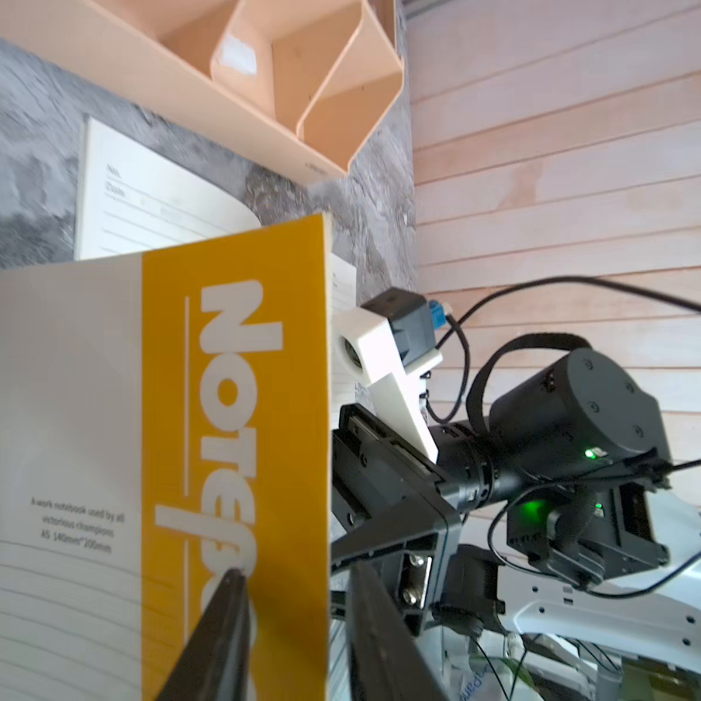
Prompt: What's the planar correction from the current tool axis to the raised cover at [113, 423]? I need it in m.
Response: 0.053 m left and 0.021 m up.

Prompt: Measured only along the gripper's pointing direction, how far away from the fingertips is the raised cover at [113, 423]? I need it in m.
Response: 0.031 m.

